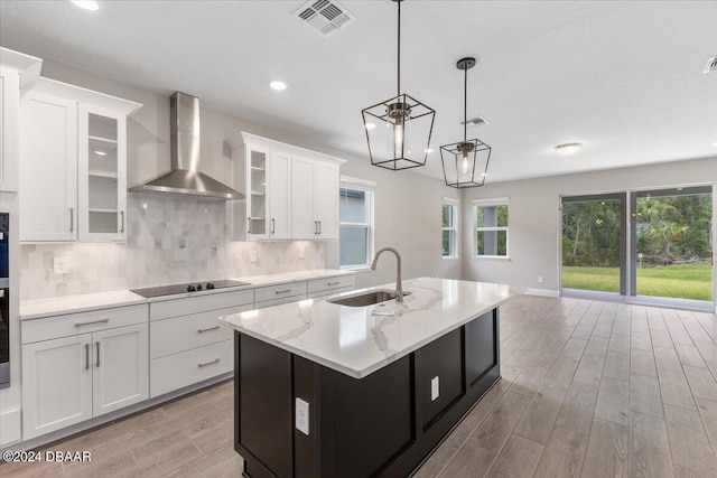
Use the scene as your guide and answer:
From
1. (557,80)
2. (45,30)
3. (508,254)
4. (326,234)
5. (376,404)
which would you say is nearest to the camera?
(376,404)

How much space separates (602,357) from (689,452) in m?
1.63

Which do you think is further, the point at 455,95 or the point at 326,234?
the point at 326,234

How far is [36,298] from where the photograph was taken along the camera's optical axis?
2412mm

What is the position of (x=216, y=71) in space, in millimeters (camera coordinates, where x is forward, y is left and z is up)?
(2648, 1157, 1372)

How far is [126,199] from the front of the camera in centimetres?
263

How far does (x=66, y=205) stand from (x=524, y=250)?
7.66 m

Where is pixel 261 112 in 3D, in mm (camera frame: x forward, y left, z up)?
(3508, 1048, 1369)

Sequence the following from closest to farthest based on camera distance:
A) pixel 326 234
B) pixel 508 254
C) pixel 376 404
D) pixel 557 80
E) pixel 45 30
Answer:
pixel 376 404 → pixel 45 30 → pixel 557 80 → pixel 326 234 → pixel 508 254

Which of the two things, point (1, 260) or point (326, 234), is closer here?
point (1, 260)

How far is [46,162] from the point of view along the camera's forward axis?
222 centimetres

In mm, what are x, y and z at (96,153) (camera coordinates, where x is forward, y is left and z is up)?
(2576, 2078, 676)

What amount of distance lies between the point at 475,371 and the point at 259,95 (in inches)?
123

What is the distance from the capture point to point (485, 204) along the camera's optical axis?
7895mm

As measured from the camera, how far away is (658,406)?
2537 millimetres

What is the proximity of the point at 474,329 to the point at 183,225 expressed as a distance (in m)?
2.87

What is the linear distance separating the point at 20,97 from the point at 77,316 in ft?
4.87

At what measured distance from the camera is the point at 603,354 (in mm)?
3623

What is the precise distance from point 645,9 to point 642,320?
4.82 m

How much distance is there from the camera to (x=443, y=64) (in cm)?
252

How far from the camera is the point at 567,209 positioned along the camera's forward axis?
685 centimetres

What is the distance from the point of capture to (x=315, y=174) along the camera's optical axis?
4.04 m
